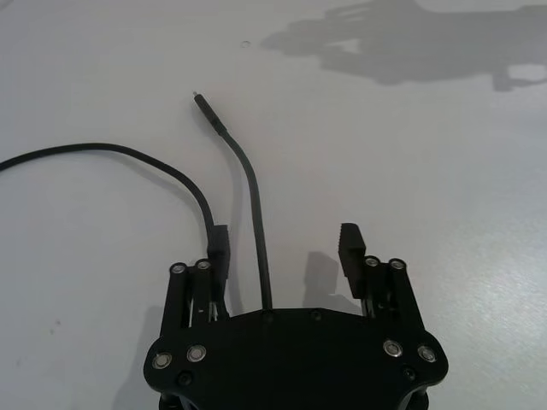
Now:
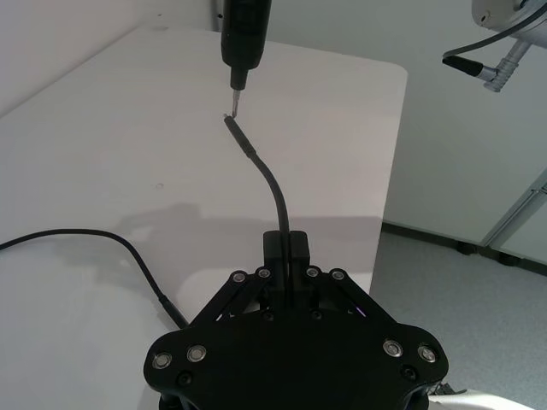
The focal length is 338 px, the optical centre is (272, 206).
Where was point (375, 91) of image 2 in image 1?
out of view
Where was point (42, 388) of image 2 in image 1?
[130, 288]
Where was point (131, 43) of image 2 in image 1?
out of view
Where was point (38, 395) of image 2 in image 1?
[127, 296]
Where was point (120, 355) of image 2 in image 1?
hidden
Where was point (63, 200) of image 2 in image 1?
[124, 68]
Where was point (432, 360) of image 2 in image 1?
on the gripper
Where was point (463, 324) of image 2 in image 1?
out of view
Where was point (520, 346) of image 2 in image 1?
out of view
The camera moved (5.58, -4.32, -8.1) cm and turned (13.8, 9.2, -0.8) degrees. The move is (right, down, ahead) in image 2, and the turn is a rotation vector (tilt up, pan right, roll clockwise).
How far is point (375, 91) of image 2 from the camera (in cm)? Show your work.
Match in image 1: out of view, so can't triangulate
Depth by eye ≈ 51.7 cm
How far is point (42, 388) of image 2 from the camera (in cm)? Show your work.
Match in image 1: (130, 288)
Lens distortion: small
With the camera's turn undone = (130, 288) rotated by (-13.8, -9.2, 0.8) degrees = (40, 392)
Disparity in y = 392 - 388 = 4 px, too small to triangulate
Depth by eye ≈ 23.3 cm
